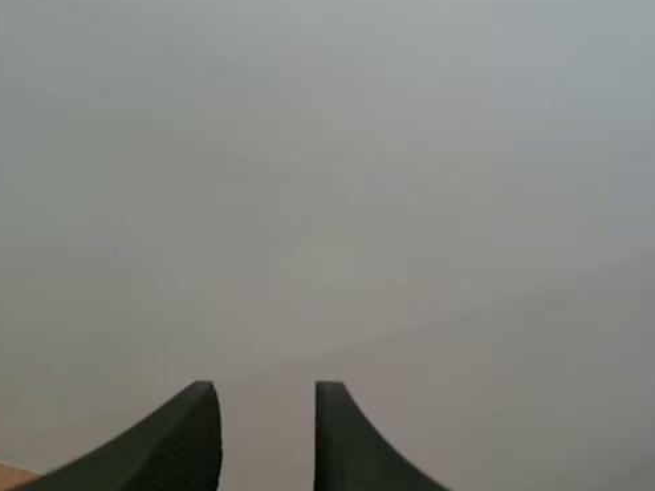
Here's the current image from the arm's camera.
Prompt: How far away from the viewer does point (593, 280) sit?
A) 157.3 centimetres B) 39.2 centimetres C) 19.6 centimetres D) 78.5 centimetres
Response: B) 39.2 centimetres

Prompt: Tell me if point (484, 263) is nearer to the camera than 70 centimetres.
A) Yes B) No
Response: A) Yes

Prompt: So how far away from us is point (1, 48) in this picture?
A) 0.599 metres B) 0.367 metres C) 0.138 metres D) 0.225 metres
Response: B) 0.367 metres

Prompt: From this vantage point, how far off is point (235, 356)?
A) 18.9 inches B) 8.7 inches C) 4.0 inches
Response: A) 18.9 inches

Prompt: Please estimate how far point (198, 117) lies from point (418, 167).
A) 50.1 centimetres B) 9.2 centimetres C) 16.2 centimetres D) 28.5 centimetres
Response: C) 16.2 centimetres

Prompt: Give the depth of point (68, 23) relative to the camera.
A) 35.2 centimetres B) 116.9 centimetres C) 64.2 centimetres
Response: A) 35.2 centimetres

